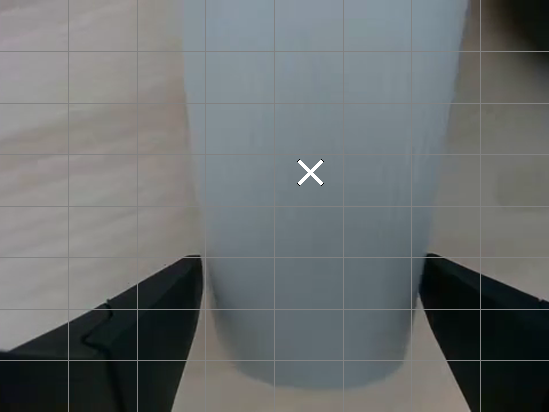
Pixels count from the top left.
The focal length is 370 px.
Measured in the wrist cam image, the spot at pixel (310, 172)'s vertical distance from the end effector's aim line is 4 cm up.
